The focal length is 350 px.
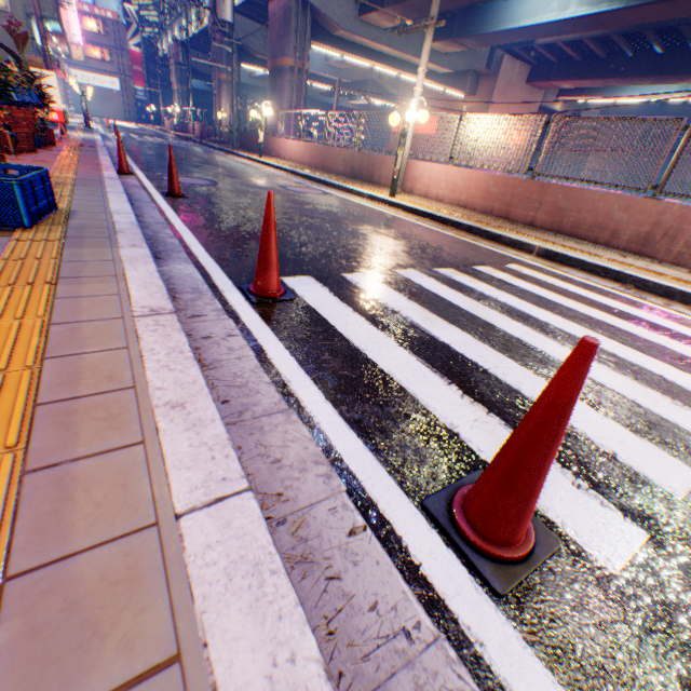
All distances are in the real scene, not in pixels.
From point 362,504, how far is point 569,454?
1197 millimetres

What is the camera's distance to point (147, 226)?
4391mm

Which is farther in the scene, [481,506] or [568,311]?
[568,311]

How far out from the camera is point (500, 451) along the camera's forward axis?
47.8 inches

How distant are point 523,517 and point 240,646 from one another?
0.96 meters

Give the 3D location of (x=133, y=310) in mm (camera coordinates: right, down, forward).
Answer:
(-1257, -208, 2047)

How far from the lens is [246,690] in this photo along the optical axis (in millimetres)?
718

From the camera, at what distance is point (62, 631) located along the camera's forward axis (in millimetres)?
758

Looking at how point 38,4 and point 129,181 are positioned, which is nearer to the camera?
point 129,181

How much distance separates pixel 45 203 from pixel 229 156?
1853cm

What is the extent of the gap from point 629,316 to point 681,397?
1.90 meters

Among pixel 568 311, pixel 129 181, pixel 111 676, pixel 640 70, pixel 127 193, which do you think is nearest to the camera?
pixel 111 676

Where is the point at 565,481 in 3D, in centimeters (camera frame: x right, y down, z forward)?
(105, 65, 165)

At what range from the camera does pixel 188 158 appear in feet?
46.8

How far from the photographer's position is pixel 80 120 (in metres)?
28.5

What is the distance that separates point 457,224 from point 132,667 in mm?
8243

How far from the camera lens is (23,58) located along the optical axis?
27.3ft

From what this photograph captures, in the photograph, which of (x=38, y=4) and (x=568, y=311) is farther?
(x=38, y=4)

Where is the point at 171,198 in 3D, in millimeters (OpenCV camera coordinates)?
(-3186, -2693, 6312)

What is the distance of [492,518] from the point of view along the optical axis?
1231mm

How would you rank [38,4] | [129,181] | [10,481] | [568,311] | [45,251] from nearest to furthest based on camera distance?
[10,481], [45,251], [568,311], [129,181], [38,4]

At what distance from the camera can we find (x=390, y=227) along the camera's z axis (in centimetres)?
696

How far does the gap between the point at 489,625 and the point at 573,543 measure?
545 millimetres
